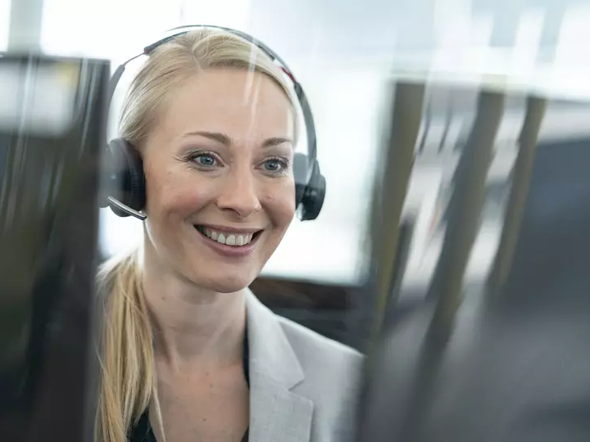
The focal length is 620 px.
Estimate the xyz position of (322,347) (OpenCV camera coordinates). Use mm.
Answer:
(38, 173, 846)

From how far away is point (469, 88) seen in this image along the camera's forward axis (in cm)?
88

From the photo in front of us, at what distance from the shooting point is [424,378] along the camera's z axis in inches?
34.6

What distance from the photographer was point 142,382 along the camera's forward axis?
808mm

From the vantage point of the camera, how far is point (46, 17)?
76cm

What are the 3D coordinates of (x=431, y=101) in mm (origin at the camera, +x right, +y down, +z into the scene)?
(192, -168, 870)

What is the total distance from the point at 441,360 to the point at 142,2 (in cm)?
63

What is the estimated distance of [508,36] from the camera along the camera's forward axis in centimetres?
90

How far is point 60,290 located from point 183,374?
0.66 feet

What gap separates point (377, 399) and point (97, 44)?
594 millimetres

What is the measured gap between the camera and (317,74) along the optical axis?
2.73ft

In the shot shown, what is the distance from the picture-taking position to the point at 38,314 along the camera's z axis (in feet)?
2.42

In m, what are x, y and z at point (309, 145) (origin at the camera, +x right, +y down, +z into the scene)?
(0.02, -0.10, 0.83)

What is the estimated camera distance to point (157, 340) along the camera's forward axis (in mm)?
821

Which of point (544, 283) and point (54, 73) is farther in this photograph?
point (544, 283)

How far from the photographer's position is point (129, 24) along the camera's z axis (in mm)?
769

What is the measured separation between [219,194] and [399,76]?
31 centimetres

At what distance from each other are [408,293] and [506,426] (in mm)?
253

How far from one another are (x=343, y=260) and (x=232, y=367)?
214 millimetres

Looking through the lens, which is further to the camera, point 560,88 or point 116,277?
point 560,88
